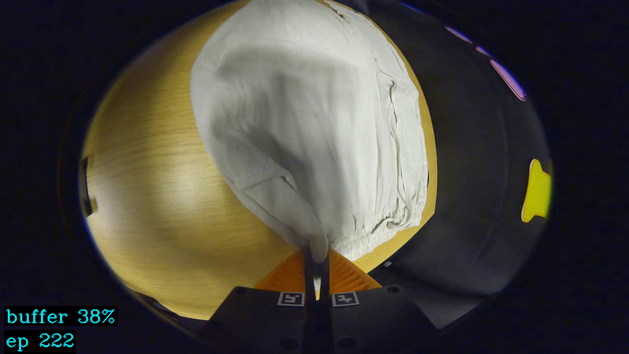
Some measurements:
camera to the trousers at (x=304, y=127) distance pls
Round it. Somewhere near 12cm.
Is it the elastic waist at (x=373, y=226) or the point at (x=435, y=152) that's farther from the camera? The point at (x=435, y=152), I'd say.
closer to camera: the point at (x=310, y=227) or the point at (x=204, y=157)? It looks like the point at (x=204, y=157) is nearer.
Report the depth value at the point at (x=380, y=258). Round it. I'd say 19cm.
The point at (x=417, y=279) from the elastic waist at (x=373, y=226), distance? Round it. I get 39cm.
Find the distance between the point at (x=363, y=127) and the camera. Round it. Approximately 15cm.
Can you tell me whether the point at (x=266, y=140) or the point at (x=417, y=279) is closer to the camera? The point at (x=266, y=140) is nearer the lens.
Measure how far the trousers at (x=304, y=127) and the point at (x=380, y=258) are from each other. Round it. About 22cm, straight-line.
